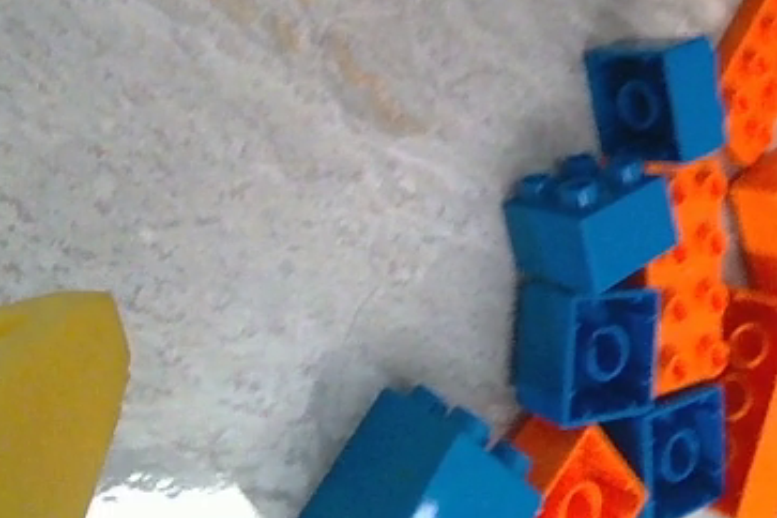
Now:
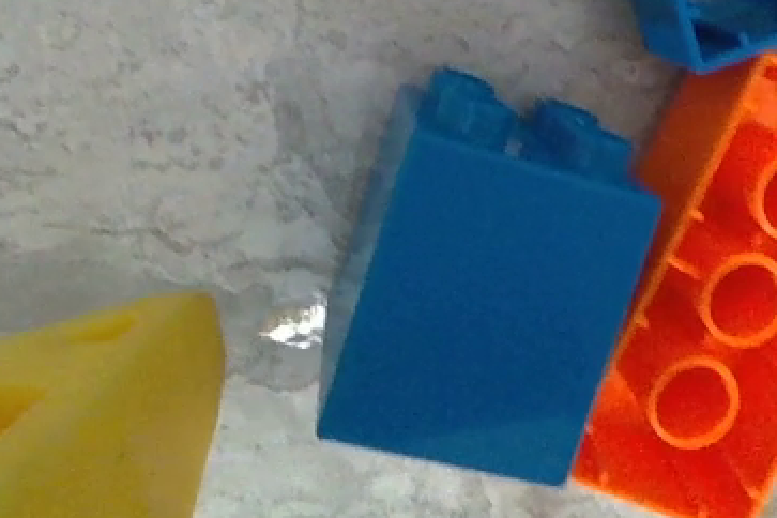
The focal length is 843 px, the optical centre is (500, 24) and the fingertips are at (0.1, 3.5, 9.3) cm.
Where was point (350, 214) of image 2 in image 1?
[326, 468]
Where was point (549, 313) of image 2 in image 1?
out of view
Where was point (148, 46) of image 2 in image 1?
[264, 322]
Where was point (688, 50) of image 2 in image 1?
[561, 414]
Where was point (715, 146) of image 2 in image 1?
[558, 472]
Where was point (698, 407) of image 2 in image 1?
out of view
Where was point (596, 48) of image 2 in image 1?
[485, 391]
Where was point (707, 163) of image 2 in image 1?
[552, 480]
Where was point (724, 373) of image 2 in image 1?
out of view
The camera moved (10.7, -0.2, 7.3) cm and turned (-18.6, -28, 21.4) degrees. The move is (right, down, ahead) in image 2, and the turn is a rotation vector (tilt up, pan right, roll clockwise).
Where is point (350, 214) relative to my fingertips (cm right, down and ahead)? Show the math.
Same point in image 1: (326, 468)
Lens distortion: small
With the camera's turn undone = (326, 468) rotated by (18.6, 28, -21.4) degrees = (856, 131)
Parallax in x = 856 − 350 = 506 px
Pixels from centre = 856 − 500 = 356 px
Depth = (focal length × move right − pixels from centre × move ahead) ÷ parallax = (843 × 10.7 − 356 × 7.3) ÷ 506 = (9020.1 − 2598.8) ÷ 506 = 6421.3 ÷ 506 = 12.7 cm
Right of the camera = (x − centre x) × depth ÷ focal length = (350 − 500) × 12.7 ÷ 843 = -2.3 cm
Down from the camera = (y − centre y) × depth ÷ focal length = (214 − 24) × 12.7 ÷ 843 = 2.9 cm
From the fingertips = (right, down, depth) − fingertips = (-2.3, 2.9, 12.7) − (0.1, 3.5, 9.3) = (-2.4, -0.6, 3.4) cm
Between the fingers? no
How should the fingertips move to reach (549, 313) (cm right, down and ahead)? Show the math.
Same point in image 1: out of view, so can't triangulate
Depth ≈ 10.1 cm
Right of the camera = (x − centre x) × depth ÷ focal length = (549 − 500) × 10.1 ÷ 843 = 0.6 cm
Down from the camera = (y − centre y) × depth ÷ focal length = (313 − 24) × 10.1 ÷ 843 = 3.5 cm
From the fingertips = (right, down, depth) − fingertips = (0.6, 3.5, 10.1) − (0.1, 3.5, 9.3) = (0.5, 0.0, 0.8) cm
Between the fingers? maybe
